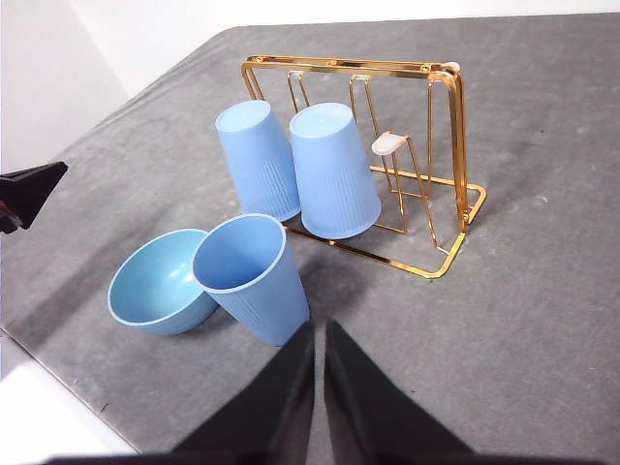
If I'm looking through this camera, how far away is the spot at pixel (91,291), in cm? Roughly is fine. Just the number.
54

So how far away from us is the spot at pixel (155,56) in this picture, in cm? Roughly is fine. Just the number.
121

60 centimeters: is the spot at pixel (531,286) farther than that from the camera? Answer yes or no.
No

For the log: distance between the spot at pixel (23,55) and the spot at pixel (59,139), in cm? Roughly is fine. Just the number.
21

